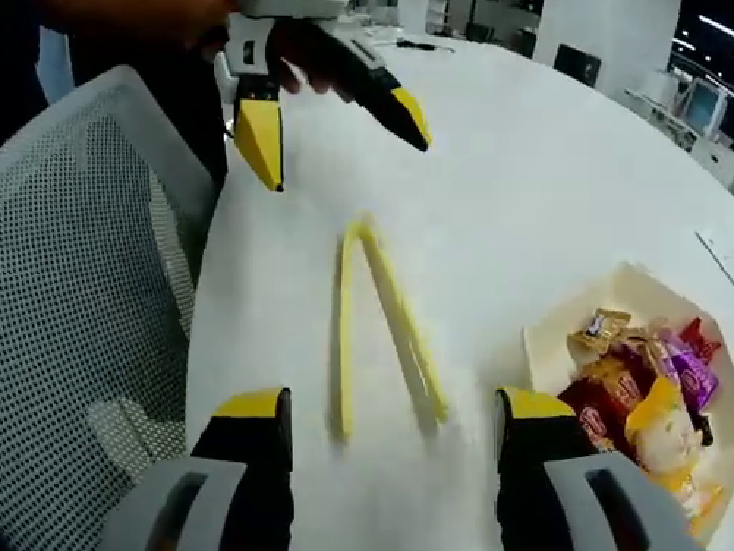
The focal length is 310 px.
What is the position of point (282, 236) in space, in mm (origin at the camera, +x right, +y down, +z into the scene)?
(-64, -29, 226)

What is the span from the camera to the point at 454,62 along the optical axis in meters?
0.743

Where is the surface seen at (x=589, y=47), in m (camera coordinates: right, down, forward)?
(1.771, -1.844, 1.488)

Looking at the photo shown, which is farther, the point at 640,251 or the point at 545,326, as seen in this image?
the point at 640,251

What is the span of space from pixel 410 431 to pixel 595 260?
8.20 inches

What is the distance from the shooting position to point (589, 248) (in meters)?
0.220

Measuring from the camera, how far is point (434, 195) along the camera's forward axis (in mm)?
262

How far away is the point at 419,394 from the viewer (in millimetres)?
150

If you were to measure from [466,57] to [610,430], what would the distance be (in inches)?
44.65

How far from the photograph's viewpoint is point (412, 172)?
288mm

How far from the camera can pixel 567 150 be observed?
0.357 metres

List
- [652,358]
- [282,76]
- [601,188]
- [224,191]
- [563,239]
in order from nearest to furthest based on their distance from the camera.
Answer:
1. [652,358]
2. [282,76]
3. [563,239]
4. [224,191]
5. [601,188]

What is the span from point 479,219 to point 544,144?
24.4 centimetres

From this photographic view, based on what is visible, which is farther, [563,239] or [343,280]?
[563,239]

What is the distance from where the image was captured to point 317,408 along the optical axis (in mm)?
146

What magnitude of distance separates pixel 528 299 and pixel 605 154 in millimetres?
399

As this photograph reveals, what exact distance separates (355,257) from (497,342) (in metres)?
0.109

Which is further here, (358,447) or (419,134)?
(419,134)

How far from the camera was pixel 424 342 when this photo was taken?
170 mm

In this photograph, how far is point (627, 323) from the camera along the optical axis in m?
0.141

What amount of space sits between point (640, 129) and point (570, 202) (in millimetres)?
725

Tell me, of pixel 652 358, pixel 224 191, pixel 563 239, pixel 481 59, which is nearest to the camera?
pixel 652 358

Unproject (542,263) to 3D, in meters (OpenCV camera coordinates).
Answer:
(0.134, -0.008, 0.210)
